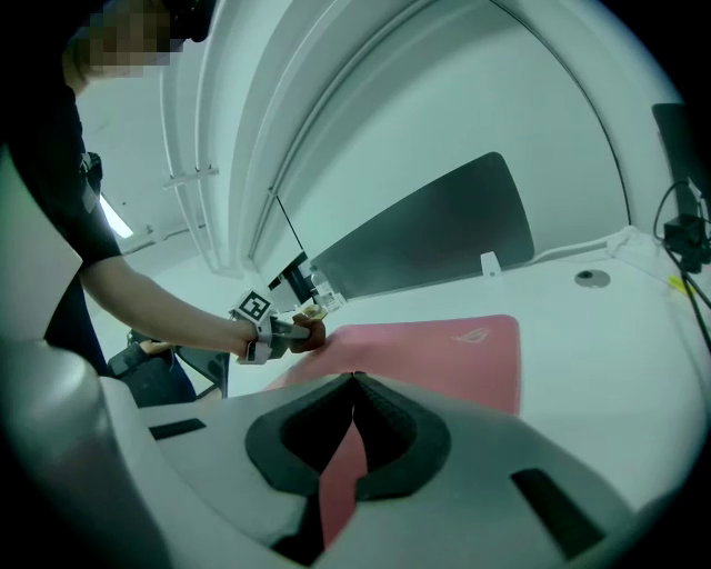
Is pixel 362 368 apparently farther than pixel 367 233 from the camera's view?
No

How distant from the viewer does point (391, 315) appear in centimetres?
42.6

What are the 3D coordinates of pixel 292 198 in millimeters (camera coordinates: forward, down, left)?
(1146, -690, 475)

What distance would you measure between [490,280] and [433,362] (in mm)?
252

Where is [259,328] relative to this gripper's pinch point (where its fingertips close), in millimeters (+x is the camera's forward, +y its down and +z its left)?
(217, 30, 196)

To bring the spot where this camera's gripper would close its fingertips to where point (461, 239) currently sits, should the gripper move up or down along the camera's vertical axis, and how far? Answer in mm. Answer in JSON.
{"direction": "up", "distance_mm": 169}

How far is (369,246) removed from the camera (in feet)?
1.745

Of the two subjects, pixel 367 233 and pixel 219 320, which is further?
pixel 367 233

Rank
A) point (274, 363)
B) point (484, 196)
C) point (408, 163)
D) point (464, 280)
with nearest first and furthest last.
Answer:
point (484, 196) → point (464, 280) → point (274, 363) → point (408, 163)

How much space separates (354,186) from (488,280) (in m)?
0.736

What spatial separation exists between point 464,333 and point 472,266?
0.698 feet

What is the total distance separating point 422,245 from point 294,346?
420 mm

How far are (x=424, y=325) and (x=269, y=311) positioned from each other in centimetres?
32.7

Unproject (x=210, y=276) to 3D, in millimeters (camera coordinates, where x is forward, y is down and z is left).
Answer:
(2636, -248, 2769)

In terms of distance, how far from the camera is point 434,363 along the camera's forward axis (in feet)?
0.692

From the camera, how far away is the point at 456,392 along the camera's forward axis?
0.154 meters

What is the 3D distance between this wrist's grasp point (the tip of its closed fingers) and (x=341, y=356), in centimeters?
26.6

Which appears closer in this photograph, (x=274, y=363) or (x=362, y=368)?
(x=362, y=368)

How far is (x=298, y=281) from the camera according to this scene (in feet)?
6.751

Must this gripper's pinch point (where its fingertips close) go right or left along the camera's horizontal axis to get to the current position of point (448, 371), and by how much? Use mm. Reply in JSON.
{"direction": "right", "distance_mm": 126}

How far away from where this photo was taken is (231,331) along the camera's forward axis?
286 millimetres

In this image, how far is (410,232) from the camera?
1.386ft

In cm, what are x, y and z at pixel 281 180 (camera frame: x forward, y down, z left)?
(113.5, -85.9, 58.2)

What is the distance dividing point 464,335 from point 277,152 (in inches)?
55.27

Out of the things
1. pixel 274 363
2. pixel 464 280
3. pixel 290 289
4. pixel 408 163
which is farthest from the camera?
pixel 290 289

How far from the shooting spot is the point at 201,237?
194.0 cm

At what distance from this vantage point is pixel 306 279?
2.121 m
